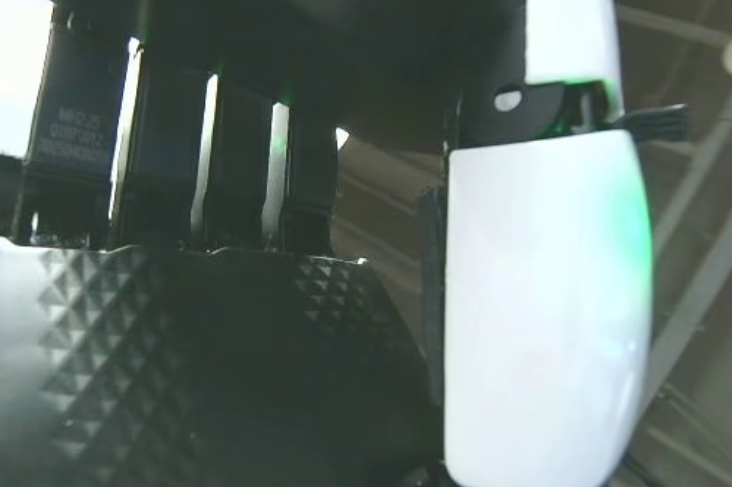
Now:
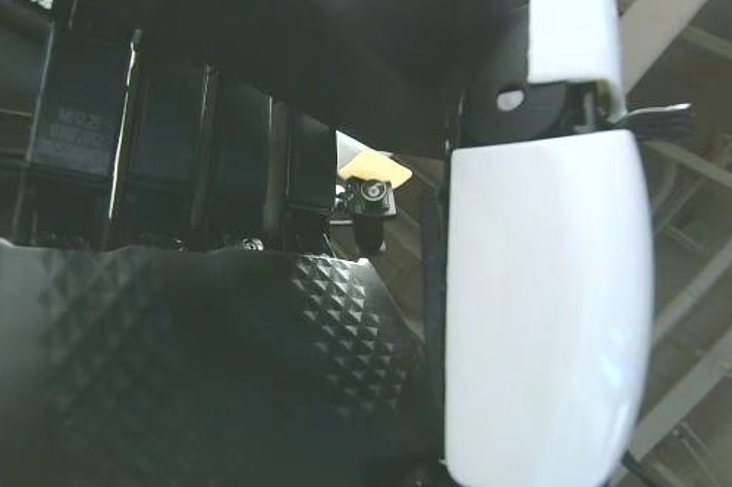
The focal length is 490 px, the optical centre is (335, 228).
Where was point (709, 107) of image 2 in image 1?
[633, 69]
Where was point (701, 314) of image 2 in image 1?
[662, 274]
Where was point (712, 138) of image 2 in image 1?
[637, 101]
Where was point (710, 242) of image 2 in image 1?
[656, 202]
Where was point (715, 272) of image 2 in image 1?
[666, 230]
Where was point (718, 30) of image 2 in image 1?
out of view
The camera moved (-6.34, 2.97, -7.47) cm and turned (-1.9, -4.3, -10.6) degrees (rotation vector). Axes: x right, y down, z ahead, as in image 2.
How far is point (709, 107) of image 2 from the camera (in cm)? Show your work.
In image 1: (633, 69)
Lens distortion: too large to triangulate
Estimated depth ≈ 197.1 cm
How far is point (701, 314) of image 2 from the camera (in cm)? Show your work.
In image 1: (662, 274)
Lens distortion: too large to triangulate
Estimated depth ≈ 211.8 cm
